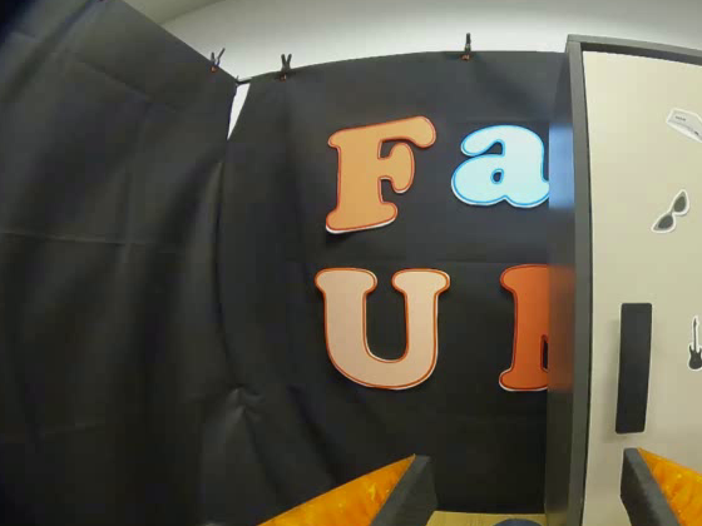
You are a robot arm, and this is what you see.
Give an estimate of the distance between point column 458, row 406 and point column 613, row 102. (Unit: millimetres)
Straight line: 759 mm.
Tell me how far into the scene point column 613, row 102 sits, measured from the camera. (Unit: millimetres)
335 mm from the camera.
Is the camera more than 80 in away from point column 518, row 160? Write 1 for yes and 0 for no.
0
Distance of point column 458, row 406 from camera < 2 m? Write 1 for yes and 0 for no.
1
